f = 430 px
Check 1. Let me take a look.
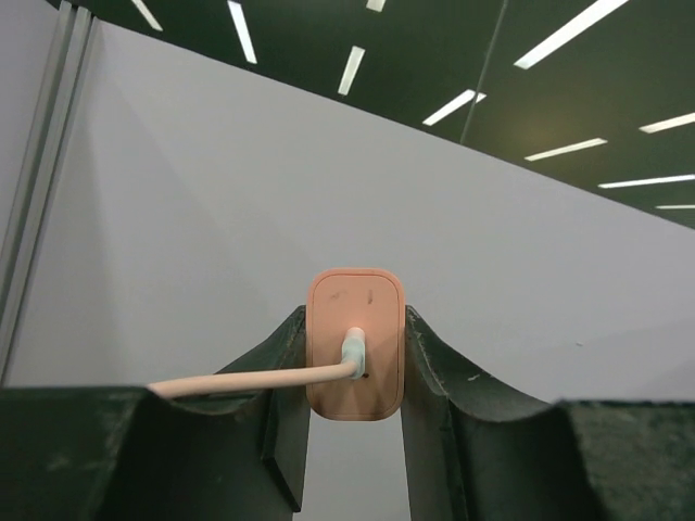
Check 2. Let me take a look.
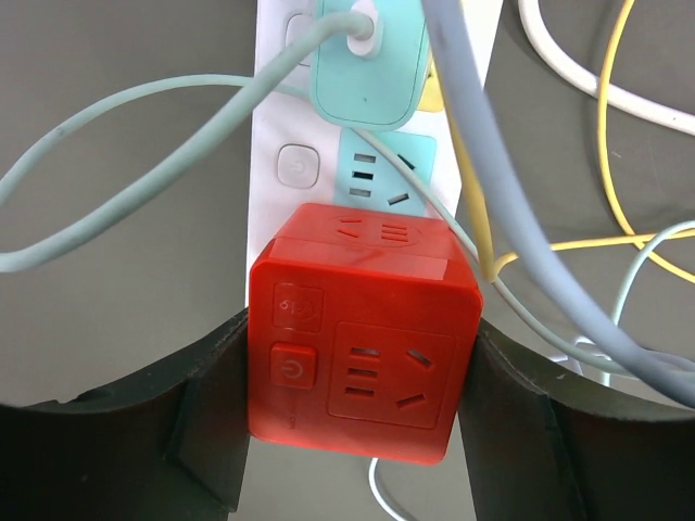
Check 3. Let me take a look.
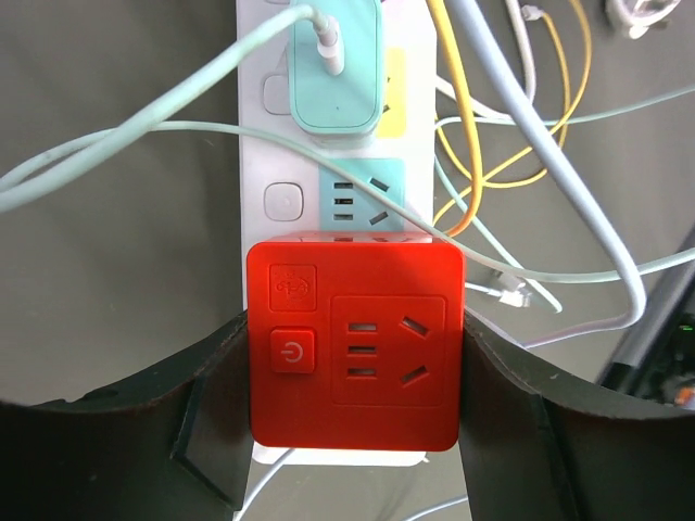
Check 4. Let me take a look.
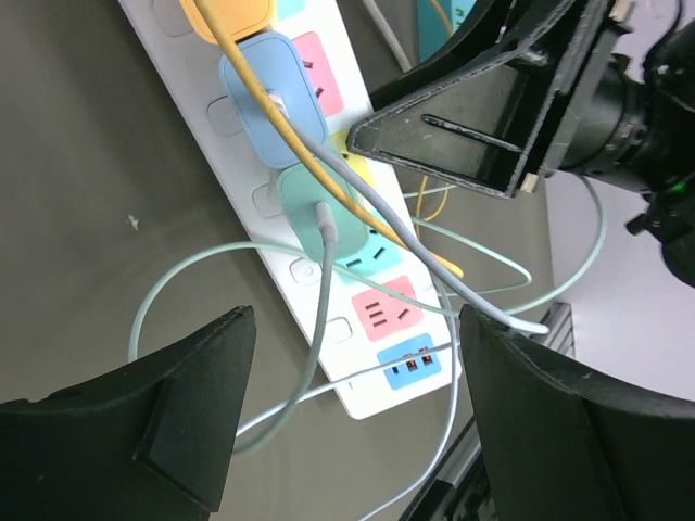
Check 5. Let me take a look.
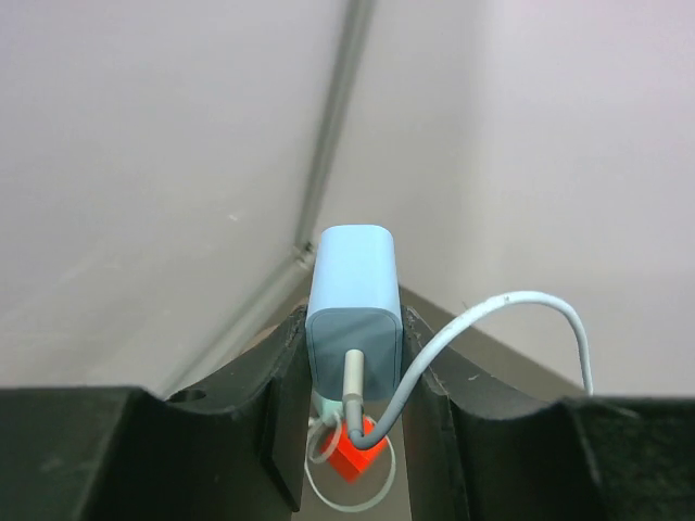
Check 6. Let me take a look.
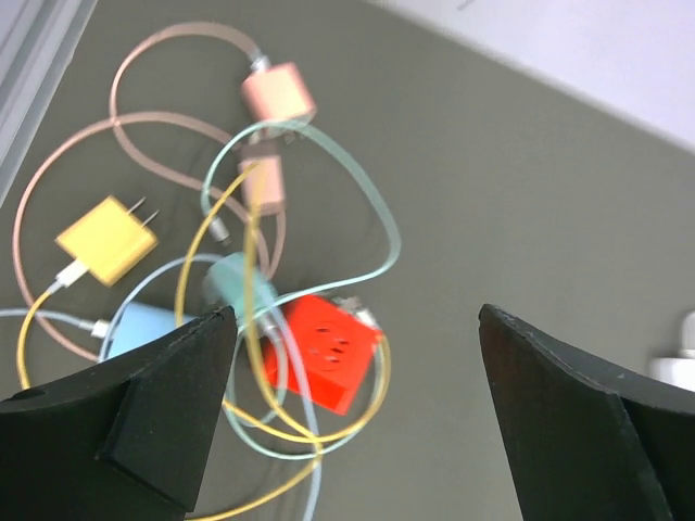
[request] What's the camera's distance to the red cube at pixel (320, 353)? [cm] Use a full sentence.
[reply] The camera is separated from the red cube at pixel (320, 353) by 26.5 cm.
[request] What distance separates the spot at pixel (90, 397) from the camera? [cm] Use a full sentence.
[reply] Looking through the camera, the spot at pixel (90, 397) is about 7.1 cm away.
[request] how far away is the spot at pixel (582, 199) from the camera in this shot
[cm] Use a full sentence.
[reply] Measured from the camera, the spot at pixel (582, 199) is 44.1 cm away.
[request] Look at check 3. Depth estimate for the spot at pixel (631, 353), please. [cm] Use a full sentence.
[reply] The spot at pixel (631, 353) is at a depth of 41.5 cm.
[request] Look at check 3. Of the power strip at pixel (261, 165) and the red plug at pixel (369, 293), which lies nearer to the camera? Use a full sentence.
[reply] Between the power strip at pixel (261, 165) and the red plug at pixel (369, 293), the one more in the foreground is the red plug.
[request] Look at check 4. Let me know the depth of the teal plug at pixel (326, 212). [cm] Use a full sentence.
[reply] The camera sees the teal plug at pixel (326, 212) at a depth of 15.9 cm.
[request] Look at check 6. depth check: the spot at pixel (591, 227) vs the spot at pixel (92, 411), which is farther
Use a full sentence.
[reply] From the camera's viewpoint, the farther of the spot at pixel (591, 227) and the spot at pixel (92, 411) is the spot at pixel (591, 227).
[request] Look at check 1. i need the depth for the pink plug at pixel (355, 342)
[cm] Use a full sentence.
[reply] From the lens, the pink plug at pixel (355, 342) is about 11.5 cm away.
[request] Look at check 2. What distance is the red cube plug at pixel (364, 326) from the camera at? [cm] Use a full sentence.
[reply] The camera is separated from the red cube plug at pixel (364, 326) by 10.7 cm.
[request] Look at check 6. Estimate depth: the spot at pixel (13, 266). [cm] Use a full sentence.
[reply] As far as I can tell, the spot at pixel (13, 266) is 27.5 cm from the camera.
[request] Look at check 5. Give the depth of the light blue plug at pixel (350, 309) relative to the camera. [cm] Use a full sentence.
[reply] Relative to the camera, the light blue plug at pixel (350, 309) sits at a depth of 12.1 cm.
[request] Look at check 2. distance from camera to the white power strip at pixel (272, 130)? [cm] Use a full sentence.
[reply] Seen from the camera, the white power strip at pixel (272, 130) lies at a depth of 14.8 cm.
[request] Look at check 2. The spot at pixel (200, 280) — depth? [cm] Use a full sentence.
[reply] The spot at pixel (200, 280) has a depth from the camera of 20.8 cm.
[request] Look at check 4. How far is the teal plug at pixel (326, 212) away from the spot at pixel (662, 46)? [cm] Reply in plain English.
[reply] Straight-line distance, the teal plug at pixel (326, 212) to the spot at pixel (662, 46): 20.8 cm.
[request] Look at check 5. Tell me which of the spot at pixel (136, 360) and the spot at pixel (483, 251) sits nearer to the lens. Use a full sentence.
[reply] In the comparison between the spot at pixel (136, 360) and the spot at pixel (483, 251), the closer to the camera is the spot at pixel (136, 360).
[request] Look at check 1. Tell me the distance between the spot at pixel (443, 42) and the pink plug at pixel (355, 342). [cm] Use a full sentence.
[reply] Measured in 3D, the distance from the spot at pixel (443, 42) to the pink plug at pixel (355, 342) is 97.9 cm.
